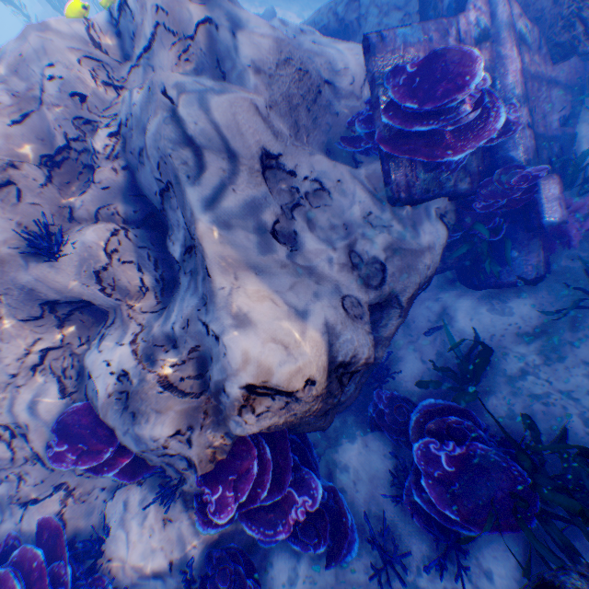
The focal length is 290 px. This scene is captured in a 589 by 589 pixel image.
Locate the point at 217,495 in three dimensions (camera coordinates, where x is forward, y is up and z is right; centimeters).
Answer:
(327, -224, -85)

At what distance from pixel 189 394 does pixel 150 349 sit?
2.67 ft

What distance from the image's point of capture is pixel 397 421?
445 cm

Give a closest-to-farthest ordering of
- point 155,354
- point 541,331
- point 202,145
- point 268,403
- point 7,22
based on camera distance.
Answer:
1. point 268,403
2. point 202,145
3. point 155,354
4. point 541,331
5. point 7,22

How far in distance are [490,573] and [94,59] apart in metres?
8.31

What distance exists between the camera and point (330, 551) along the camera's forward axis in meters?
3.71

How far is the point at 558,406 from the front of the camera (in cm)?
393

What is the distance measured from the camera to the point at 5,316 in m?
3.72

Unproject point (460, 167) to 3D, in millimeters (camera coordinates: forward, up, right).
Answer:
(4883, 2098, 2754)

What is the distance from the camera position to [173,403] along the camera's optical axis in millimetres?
3295

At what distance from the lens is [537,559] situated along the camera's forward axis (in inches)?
122

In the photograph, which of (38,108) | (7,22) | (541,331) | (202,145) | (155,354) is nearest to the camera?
(202,145)

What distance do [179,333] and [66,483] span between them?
283 centimetres

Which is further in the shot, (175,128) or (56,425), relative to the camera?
(56,425)

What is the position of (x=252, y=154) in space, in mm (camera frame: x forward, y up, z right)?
(3658, 1743, -520)

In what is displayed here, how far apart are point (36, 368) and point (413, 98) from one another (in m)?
6.35

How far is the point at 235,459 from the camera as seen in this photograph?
3393 millimetres

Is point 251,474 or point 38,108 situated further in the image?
point 38,108

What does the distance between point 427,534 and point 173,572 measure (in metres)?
3.14

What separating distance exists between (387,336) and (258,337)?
226cm

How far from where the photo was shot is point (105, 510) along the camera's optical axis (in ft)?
13.1

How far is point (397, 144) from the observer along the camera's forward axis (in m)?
4.44

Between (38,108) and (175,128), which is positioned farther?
(38,108)
